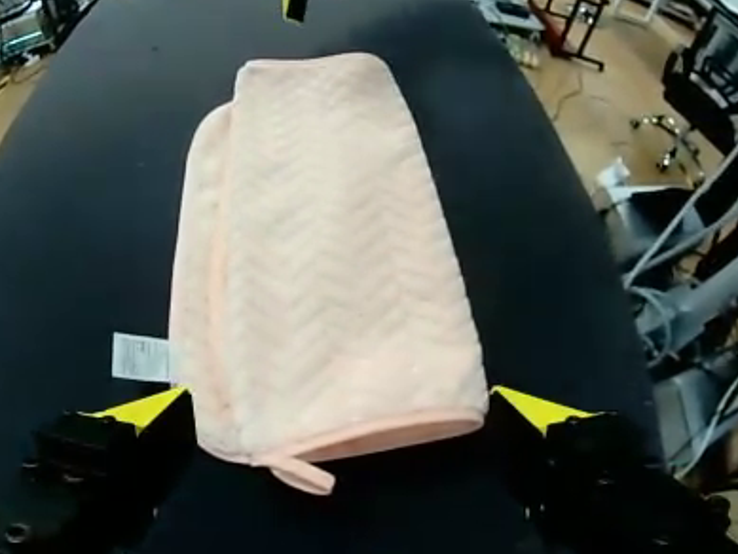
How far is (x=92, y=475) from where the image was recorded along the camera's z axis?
6.1cm

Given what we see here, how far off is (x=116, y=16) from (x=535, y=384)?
74.2cm

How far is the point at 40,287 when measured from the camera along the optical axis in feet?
0.828

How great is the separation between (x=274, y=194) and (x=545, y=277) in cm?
23.0

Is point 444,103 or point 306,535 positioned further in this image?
point 444,103

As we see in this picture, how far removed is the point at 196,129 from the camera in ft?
1.137

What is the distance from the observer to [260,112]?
313 millimetres

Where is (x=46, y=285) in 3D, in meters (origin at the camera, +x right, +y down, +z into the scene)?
(-0.263, 0.014, 0.254)

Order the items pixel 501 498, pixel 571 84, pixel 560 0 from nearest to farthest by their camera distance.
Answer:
1. pixel 501 498
2. pixel 571 84
3. pixel 560 0

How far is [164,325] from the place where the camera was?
0.260 metres

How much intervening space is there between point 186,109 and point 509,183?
0.333 metres

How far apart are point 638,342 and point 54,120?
656mm

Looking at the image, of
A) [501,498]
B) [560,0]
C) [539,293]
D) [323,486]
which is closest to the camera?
[323,486]

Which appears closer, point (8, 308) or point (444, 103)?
point (8, 308)

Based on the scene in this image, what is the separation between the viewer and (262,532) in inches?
8.24

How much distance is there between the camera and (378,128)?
1.032ft

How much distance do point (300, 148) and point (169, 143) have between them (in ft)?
0.473

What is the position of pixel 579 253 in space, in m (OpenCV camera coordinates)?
(0.195, -0.018, 0.336)

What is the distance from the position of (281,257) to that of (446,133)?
0.738 feet

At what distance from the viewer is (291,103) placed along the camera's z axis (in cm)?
31.7

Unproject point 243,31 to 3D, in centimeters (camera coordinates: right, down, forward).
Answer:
(-16.0, -32.0, 43.7)

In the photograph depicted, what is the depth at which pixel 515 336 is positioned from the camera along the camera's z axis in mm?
292

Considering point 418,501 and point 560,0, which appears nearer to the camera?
point 418,501
